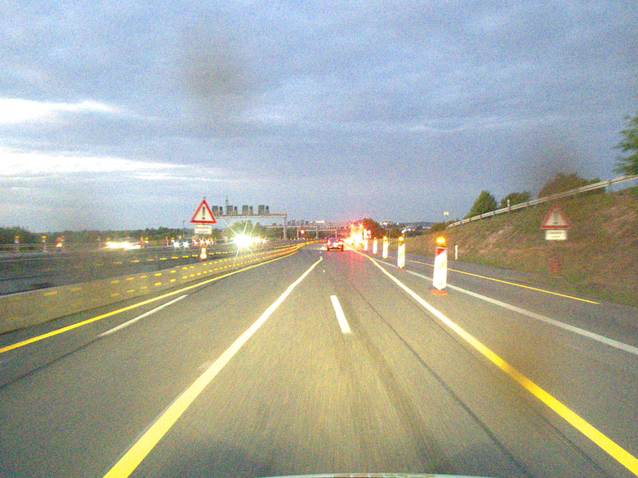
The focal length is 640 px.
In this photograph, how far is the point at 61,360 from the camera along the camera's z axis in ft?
25.9

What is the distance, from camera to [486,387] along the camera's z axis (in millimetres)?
6432

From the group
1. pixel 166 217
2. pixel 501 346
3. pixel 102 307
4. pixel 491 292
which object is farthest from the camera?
pixel 166 217

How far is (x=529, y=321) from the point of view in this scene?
1169 centimetres

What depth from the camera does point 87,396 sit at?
20.1 ft

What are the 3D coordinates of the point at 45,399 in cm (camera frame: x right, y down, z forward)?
(-253, 142, 610)

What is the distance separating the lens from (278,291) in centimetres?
1756

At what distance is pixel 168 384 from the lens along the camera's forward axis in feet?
21.7

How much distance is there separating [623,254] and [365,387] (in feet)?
70.4

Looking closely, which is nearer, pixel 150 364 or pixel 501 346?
pixel 150 364

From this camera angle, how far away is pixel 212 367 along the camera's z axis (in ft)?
24.6

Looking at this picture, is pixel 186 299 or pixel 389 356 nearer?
pixel 389 356

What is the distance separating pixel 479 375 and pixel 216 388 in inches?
114

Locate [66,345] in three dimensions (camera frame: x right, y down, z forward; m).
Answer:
(-3.43, 1.38, 8.94)

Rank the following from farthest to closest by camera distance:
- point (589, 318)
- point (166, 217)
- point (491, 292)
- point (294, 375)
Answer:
point (166, 217)
point (491, 292)
point (589, 318)
point (294, 375)

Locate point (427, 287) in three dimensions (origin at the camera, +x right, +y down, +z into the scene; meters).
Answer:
(3.36, 1.43, 19.75)

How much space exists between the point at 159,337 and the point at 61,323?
2.54m

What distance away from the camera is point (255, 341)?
936 cm

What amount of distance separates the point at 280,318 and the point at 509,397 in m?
6.37

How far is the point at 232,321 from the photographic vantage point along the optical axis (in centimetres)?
1149

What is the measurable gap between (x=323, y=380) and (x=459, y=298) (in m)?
9.73

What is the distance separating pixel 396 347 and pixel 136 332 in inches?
162

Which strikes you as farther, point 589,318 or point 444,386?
point 589,318
